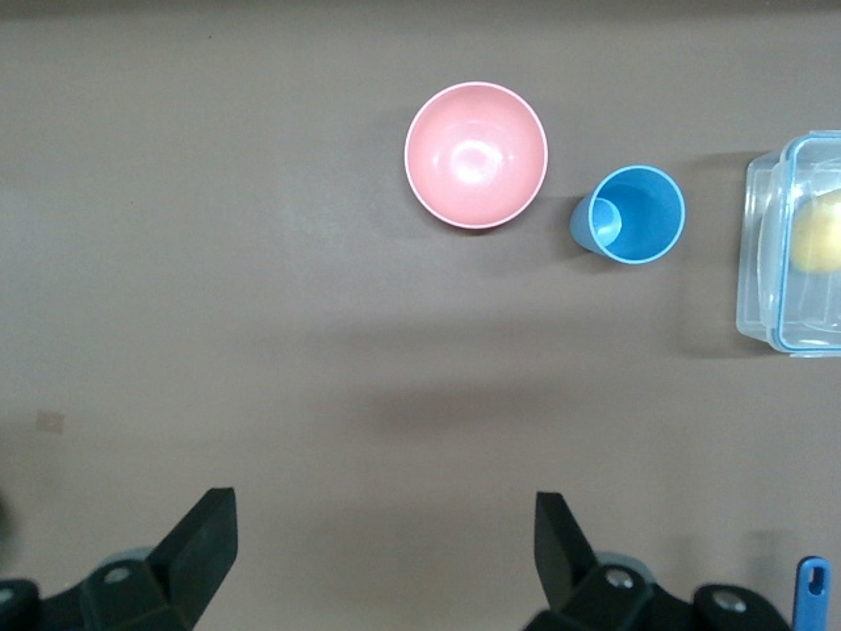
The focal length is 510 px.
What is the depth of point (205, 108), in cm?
52.7
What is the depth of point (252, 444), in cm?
56.4
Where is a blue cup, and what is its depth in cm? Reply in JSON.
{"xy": [628, 222], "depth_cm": 51.9}
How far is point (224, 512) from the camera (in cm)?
14.2
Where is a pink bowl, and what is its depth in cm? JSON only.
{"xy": [477, 154], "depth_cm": 51.8}
